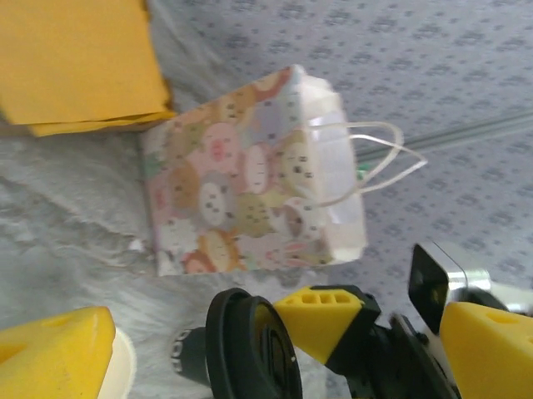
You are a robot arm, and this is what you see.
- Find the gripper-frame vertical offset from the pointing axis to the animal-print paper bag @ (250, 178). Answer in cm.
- 5.8 cm down
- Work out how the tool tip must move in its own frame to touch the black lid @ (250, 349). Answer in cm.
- 1.2 cm left, 6.5 cm down and 4.5 cm forward
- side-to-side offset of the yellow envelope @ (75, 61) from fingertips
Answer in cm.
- 22.0 cm left
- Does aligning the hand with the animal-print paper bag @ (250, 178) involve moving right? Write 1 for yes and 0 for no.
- 0
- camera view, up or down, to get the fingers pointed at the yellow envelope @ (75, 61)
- Up
